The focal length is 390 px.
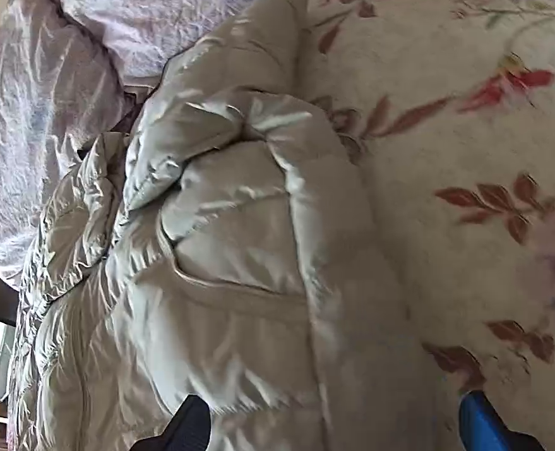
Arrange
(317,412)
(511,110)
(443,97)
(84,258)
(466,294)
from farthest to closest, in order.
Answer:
(84,258), (443,97), (511,110), (466,294), (317,412)

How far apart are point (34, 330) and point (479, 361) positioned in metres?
0.496

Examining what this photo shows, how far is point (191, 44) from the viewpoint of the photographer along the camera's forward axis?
46.6 centimetres

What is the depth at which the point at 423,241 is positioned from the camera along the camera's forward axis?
6.43 inches

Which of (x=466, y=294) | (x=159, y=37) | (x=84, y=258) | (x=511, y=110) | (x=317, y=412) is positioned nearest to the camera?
(x=317, y=412)

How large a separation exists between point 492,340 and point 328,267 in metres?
0.069

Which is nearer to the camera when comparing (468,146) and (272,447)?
(272,447)

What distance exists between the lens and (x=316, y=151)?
189 millimetres

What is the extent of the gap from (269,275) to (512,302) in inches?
3.93

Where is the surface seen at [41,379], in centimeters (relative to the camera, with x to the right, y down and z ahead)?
(-27.0, 15.4, 35.2)

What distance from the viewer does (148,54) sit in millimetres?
486

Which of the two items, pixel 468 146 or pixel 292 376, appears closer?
pixel 292 376

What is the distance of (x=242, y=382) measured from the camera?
0.461 feet

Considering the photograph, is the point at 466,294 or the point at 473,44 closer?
the point at 466,294

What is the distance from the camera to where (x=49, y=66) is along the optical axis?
0.497 metres

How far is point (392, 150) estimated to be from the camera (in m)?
0.199

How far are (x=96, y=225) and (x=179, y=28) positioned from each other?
28.5cm

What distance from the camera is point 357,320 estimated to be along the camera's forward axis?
0.129m

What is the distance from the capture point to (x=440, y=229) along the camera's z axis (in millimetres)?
160

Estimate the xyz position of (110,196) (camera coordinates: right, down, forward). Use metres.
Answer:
(-0.154, -0.031, 0.335)

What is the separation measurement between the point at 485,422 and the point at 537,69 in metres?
0.178

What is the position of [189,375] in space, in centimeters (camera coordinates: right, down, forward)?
(-4.1, 6.4, 15.9)

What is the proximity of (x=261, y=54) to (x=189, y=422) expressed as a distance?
234mm
